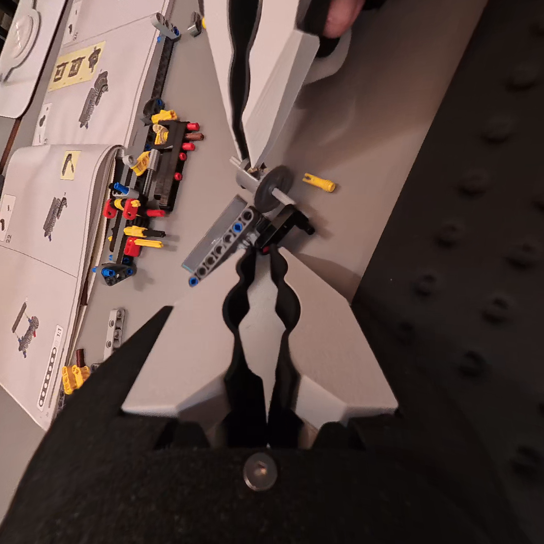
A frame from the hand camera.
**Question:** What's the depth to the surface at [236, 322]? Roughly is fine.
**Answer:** 11 centimetres.

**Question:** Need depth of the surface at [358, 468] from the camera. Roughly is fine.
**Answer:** 5 centimetres.

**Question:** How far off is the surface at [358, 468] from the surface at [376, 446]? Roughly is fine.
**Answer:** 1 centimetre.

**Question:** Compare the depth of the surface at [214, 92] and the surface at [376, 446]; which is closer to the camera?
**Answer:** The surface at [376, 446].

